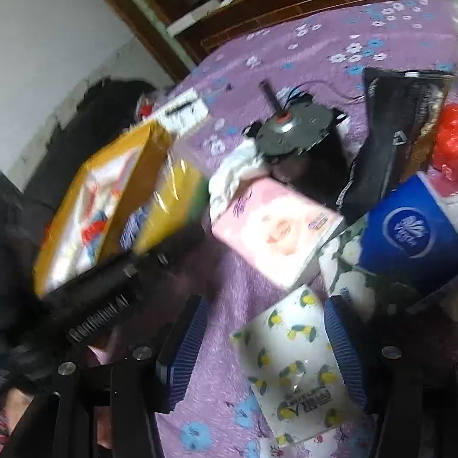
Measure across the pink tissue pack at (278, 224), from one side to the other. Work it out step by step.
True size ≈ 5.5 cm
Opposite edges: (254, 267), (296, 192)
Size in the image = sqrt((296 - 254)^2 + (267 - 192)^2) = 86 px
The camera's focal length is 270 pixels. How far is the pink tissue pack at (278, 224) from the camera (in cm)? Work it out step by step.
Depth = focal length * true size / size in the image = 270 * 5.5 / 86 = 17.3 cm
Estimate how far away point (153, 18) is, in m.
1.16
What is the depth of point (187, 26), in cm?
100.6
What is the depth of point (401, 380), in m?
0.06
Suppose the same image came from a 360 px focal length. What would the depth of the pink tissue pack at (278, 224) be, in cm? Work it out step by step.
Depth = focal length * true size / size in the image = 360 * 5.5 / 86 = 23.0 cm
